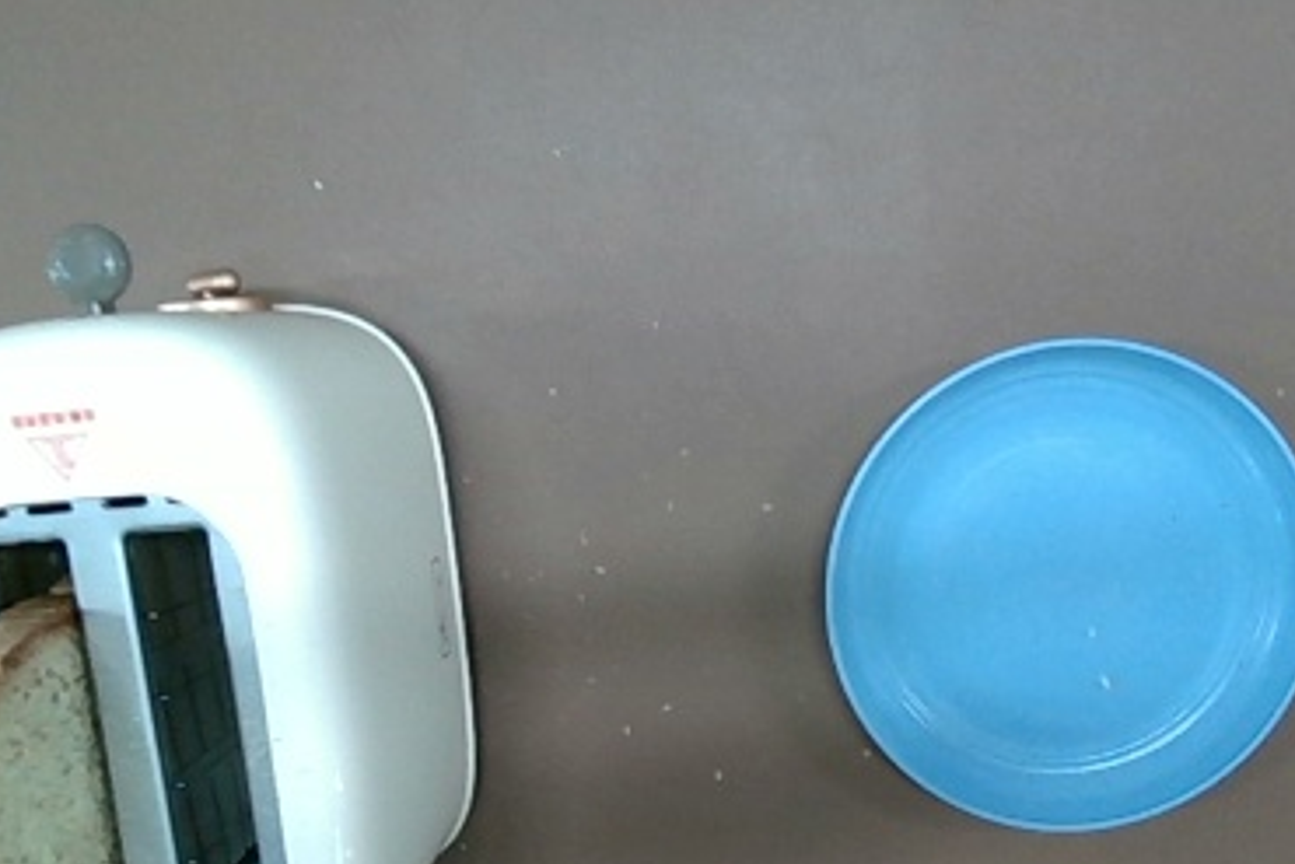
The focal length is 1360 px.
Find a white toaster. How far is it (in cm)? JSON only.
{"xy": [369, 592], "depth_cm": 43.4}
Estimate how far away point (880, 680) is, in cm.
55.2
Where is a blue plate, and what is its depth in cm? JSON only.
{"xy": [1076, 585], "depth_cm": 55.3}
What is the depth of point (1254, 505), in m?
0.541
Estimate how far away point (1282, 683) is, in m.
0.547
